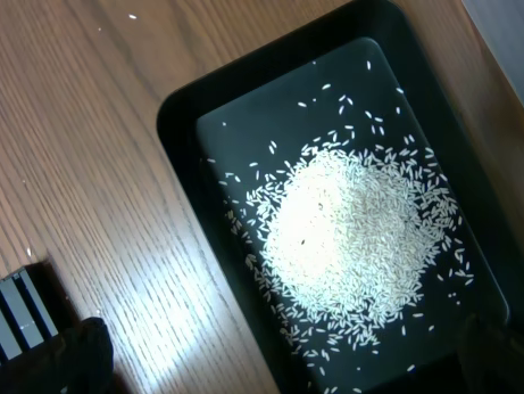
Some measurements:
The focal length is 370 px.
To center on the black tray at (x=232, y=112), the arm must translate left.
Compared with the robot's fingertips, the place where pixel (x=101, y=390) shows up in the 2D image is lower.
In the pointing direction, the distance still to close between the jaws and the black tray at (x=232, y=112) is 21.9 cm.
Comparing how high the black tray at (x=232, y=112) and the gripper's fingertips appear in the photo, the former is higher.
